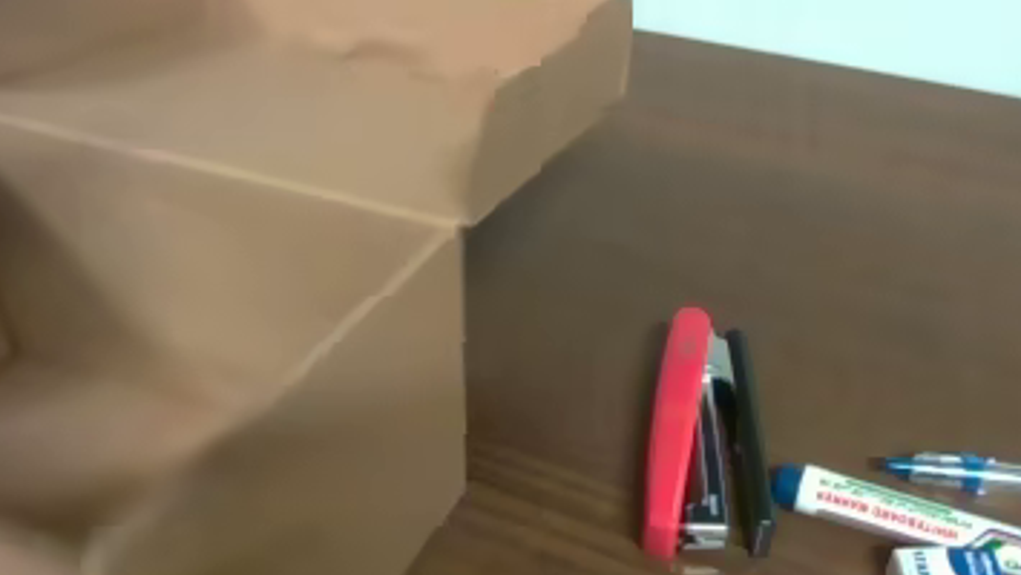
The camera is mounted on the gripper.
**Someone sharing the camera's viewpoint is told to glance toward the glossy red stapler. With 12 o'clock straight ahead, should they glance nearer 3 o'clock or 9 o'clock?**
3 o'clock

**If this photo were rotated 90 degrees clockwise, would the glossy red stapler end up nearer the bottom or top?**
bottom

